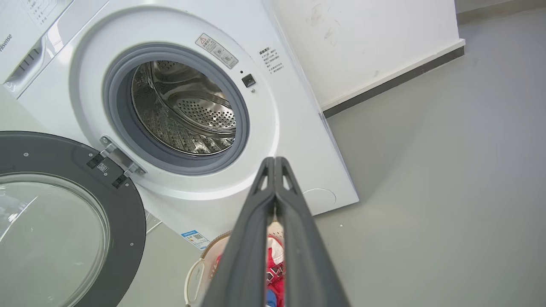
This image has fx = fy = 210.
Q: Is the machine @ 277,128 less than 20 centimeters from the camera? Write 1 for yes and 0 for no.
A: 0
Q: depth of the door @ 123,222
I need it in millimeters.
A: 519 millimeters
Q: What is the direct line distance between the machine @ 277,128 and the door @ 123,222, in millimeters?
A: 451 millimeters
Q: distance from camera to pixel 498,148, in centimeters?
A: 55.2 centimeters
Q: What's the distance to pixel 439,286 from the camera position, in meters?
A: 0.411 meters
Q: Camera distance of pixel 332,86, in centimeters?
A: 102.9 centimeters
